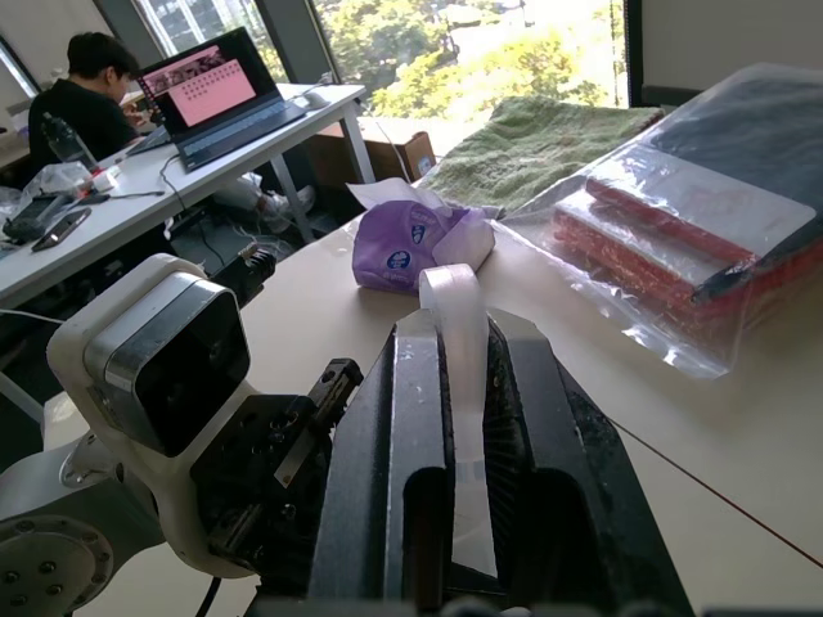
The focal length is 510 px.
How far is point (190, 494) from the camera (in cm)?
16.4
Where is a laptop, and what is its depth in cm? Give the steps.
Location: (215, 97)
Endpoints: (163, 123), (267, 70)
Apparent size = √((267 - 163)² + (123 - 70)²) = 117 px
Real size ≈ 32.6 cm
Distance = focal length · real size / apparent size = 510 · 32.6 / 117 = 142.1 cm
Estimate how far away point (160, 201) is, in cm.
114.7
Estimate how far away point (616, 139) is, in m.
0.598
